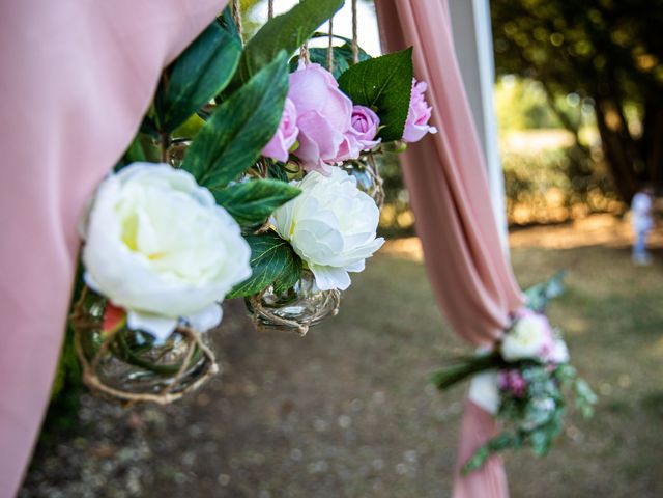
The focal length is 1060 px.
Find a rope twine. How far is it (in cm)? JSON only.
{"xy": [126, 395], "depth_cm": 67.3}
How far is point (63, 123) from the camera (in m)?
0.640
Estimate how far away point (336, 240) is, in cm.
75.3
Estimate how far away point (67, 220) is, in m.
0.641
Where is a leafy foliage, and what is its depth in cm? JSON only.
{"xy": [239, 128], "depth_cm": 69.7}
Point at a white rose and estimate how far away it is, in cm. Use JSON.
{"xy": [162, 248], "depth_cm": 62.1}
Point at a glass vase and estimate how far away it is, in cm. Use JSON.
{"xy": [137, 356], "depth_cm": 72.5}
